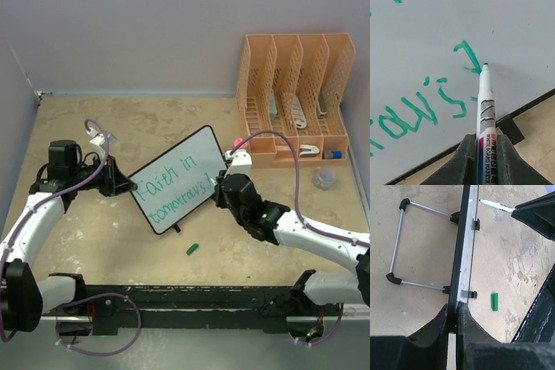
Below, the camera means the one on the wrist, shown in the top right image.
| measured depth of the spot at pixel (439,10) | 17.8 centimeters. |
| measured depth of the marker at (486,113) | 15.5 centimeters. |
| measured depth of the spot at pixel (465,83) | 21.2 centimeters. |
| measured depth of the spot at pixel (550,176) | 24.1 centimeters. |
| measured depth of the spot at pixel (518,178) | 8.5 centimeters. |
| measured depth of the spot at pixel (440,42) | 19.0 centimeters. |
